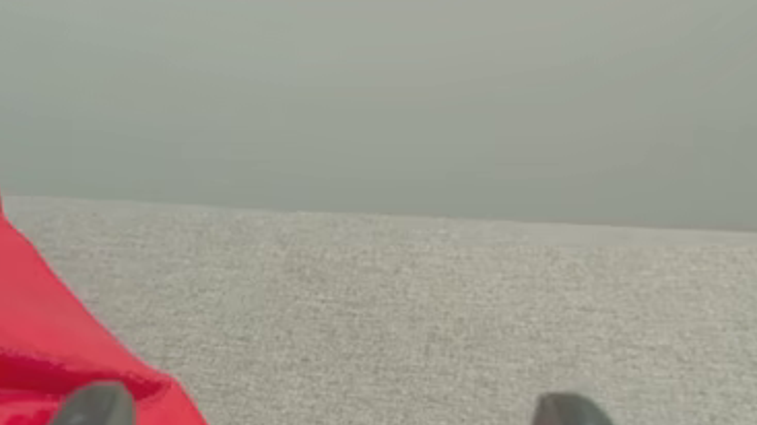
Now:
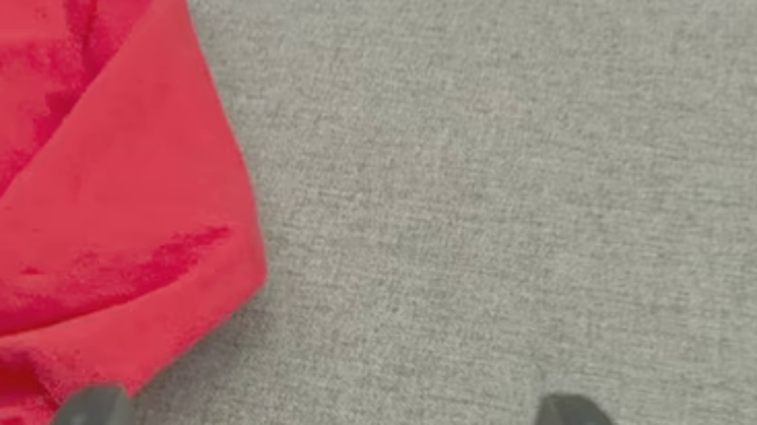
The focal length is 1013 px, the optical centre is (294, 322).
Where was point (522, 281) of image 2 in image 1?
out of view
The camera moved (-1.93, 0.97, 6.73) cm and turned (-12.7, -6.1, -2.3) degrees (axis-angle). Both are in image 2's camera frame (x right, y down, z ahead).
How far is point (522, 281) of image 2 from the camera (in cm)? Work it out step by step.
In image 1: out of view, so can't triangulate
Estimated depth ≈ 22.6 cm
